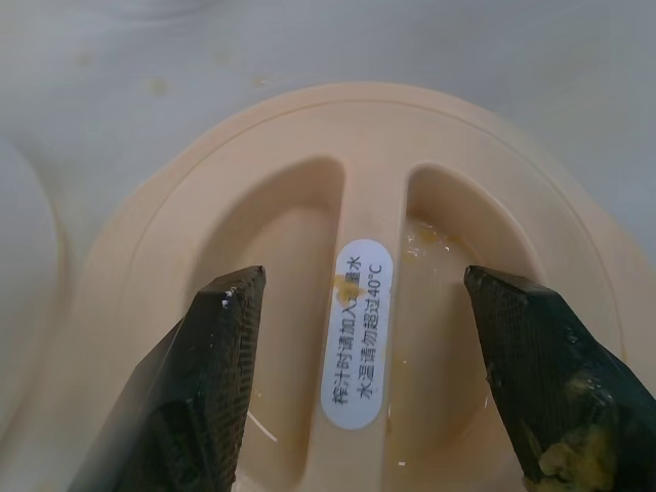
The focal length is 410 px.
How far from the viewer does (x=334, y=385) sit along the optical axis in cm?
8.1

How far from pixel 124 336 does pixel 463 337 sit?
82 mm

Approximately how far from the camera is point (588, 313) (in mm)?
93

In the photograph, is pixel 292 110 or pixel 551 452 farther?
pixel 292 110

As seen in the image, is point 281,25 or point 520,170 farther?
point 281,25

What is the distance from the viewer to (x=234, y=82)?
0.456 ft

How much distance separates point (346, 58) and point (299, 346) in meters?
0.098

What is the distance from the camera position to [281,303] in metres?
0.113

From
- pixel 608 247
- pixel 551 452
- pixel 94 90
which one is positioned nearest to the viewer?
pixel 551 452

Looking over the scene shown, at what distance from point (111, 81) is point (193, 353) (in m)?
0.120

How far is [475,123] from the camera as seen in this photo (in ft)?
0.360

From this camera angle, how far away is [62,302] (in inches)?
4.43

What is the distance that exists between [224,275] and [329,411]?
0.045 metres

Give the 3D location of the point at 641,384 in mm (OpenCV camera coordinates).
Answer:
(47, 21, 60)

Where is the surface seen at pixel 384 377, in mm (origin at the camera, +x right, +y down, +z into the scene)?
(12, 27, 81)

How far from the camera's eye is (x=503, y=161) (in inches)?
4.14

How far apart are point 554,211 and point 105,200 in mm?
128

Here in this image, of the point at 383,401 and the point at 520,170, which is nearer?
the point at 383,401

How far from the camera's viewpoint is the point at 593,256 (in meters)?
0.097

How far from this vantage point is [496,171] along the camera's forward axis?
4.10 inches

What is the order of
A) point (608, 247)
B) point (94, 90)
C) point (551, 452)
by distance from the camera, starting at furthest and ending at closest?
point (94, 90), point (608, 247), point (551, 452)

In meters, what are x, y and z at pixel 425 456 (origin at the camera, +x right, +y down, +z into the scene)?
(0.022, 0.048, 0.090)

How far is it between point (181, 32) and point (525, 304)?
146 mm
